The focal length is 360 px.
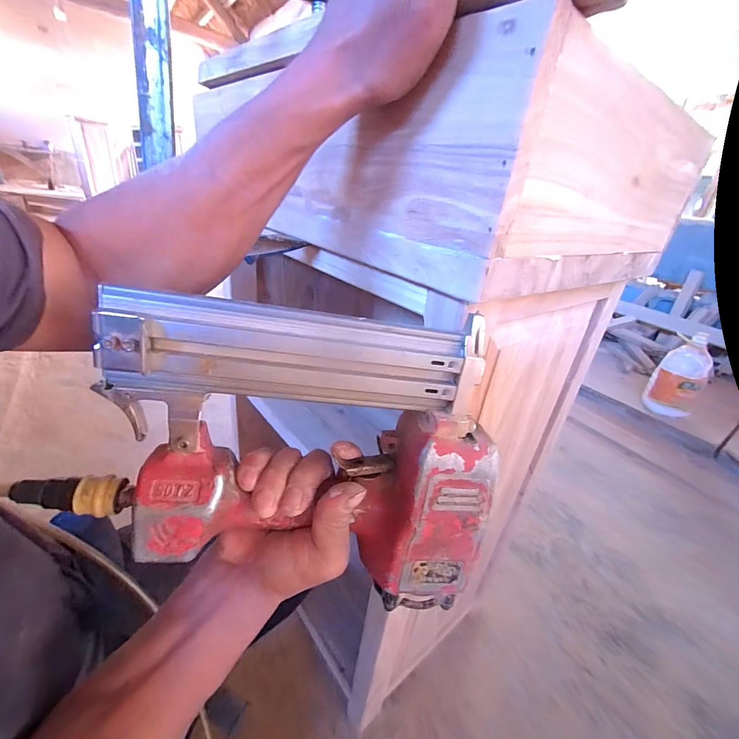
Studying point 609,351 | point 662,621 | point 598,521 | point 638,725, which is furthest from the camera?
point 609,351

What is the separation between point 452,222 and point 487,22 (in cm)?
9.8

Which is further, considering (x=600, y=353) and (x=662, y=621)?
(x=600, y=353)

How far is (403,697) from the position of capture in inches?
26.07

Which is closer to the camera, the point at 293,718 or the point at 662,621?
the point at 293,718

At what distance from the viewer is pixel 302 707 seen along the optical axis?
26.53 inches

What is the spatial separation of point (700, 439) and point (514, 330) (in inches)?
63.16

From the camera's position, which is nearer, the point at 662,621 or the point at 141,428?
the point at 141,428

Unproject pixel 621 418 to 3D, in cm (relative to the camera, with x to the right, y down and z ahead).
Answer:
(108.8, 21.0, 154.4)

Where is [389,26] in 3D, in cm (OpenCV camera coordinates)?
(1.1, -18.2, 18.9)

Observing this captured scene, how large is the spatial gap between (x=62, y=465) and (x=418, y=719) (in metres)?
1.107

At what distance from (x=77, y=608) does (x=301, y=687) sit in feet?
1.740

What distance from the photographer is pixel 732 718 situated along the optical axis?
64.2 cm

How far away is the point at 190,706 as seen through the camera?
23.5cm

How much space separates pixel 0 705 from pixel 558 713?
0.812m

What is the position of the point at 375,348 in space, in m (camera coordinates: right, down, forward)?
(0.004, -0.014, 0.231)

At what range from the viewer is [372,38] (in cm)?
19.5

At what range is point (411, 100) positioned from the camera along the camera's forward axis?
0.234 meters

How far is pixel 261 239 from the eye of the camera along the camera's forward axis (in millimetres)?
377

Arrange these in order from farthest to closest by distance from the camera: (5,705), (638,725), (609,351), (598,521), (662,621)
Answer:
(609,351) > (598,521) > (662,621) > (638,725) > (5,705)

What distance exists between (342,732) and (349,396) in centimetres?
71.7

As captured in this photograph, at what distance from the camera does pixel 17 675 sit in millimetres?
234

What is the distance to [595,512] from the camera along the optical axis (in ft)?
3.599
